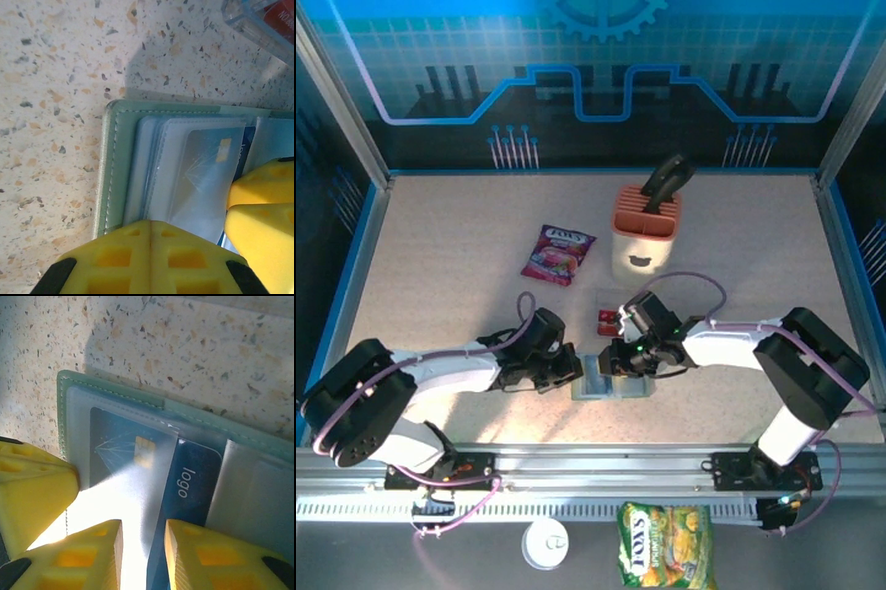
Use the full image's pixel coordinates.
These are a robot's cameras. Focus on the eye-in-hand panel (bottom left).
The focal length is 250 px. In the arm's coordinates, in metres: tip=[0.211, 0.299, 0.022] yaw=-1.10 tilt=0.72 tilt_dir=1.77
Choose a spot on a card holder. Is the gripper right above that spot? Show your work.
Card holder: pixel (73, 398)
Going straight down, the gripper lands at: (154, 525)
Error right in the picture ~ -0.042 m
Error up in the picture ~ 0.047 m
Picture right, in the arm's axes = (cos(yaw), sin(yaw)) = (cos(-1.10), sin(-1.10)) = (0.454, -0.891)
Picture up, in the arm's axes = (-sin(yaw), cos(yaw)) = (0.891, 0.454)
Move = error right * picture right + error up * picture up = -0.042 * (0.454, -0.891) + 0.047 * (0.891, 0.454) = (0.023, 0.059) m
New position = tip + move = (0.211, 0.299) + (0.023, 0.059) = (0.234, 0.358) m
Length of the move = sqrt(0.023**2 + 0.059**2) = 0.063 m
Lined up (within 0.02 m)? 0.063 >= 0.02, so no
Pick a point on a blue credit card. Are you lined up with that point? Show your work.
Blue credit card: pixel (191, 481)
Going straight down, the gripper lands at: (154, 525)
Error right in the picture ~ 0.015 m
Error up in the picture ~ 0.024 m
Picture right, in the arm's axes = (cos(yaw), sin(yaw)) = (cos(-1.10), sin(-1.10)) = (0.454, -0.891)
Picture up, in the arm's axes = (-sin(yaw), cos(yaw)) = (0.891, 0.454)
Move = error right * picture right + error up * picture up = 0.015 * (0.454, -0.891) + 0.024 * (0.891, 0.454) = (0.028, -0.002) m
New position = tip + move = (0.211, 0.299) + (0.028, -0.002) = (0.239, 0.297) m
Length of the move = sqrt(0.028**2 + (-0.002)**2) = 0.028 m
Lined up (within 0.02 m)? 0.028 >= 0.02, so no
